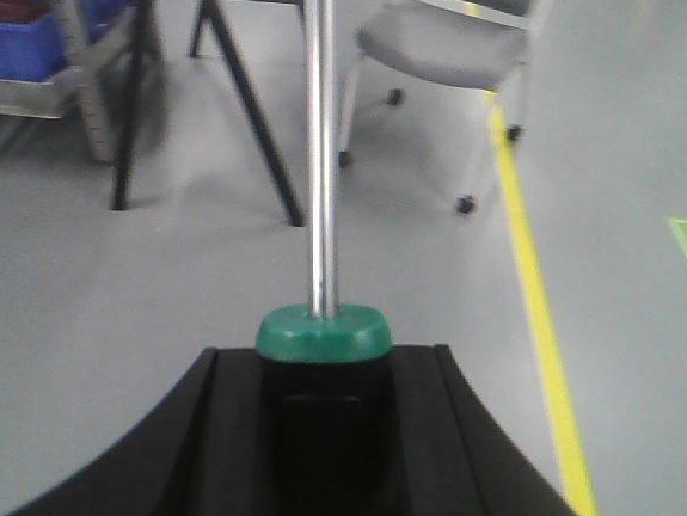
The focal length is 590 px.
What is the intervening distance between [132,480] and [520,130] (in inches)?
89.88

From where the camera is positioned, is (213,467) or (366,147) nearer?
(213,467)

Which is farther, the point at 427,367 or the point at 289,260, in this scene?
the point at 289,260

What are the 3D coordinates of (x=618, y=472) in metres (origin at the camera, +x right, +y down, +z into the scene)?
(0.586, 0.458, 1.305)

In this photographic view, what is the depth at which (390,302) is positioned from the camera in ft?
5.210

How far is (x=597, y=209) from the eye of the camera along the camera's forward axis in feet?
6.398

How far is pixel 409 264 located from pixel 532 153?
0.781m

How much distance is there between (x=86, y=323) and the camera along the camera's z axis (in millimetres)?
1472

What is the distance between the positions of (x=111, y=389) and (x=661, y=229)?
5.494ft

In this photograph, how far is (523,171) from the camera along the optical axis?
2.070 m

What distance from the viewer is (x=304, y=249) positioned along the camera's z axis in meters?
1.720

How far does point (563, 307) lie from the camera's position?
1.630m

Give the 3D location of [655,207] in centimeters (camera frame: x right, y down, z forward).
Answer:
(102.7, -16.9, 198.6)

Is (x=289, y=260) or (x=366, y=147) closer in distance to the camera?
(x=289, y=260)

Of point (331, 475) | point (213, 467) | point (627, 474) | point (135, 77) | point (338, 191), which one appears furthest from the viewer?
point (338, 191)

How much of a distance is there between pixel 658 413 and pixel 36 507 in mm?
1588

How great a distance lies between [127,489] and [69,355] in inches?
58.45

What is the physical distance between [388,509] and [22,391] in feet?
4.788

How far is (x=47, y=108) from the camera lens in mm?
1613

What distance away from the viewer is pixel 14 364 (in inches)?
54.02

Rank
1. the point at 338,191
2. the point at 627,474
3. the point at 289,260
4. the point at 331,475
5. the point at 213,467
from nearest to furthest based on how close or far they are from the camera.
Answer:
the point at 213,467, the point at 331,475, the point at 627,474, the point at 289,260, the point at 338,191

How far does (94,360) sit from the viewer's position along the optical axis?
1399 mm

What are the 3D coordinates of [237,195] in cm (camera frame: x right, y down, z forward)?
(-34.0, -20.1, 187.1)
